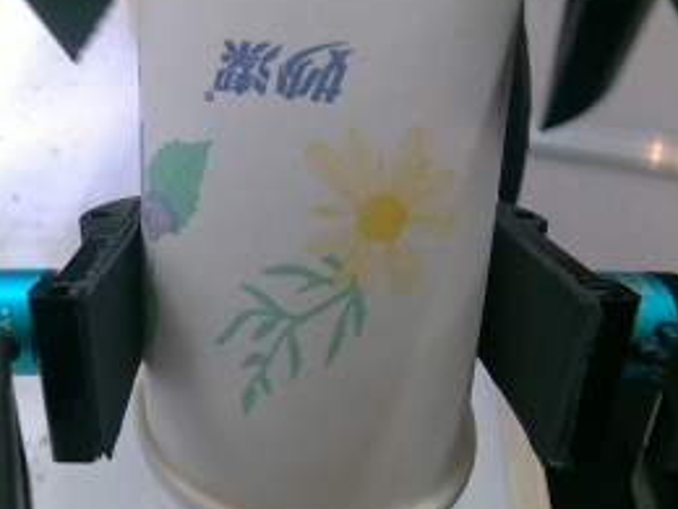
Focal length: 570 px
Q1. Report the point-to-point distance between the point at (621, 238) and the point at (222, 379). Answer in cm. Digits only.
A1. 118.4

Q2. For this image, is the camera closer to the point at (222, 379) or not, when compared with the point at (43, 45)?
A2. yes

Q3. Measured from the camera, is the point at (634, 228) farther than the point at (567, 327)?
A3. yes

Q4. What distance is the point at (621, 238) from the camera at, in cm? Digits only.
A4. 113.3

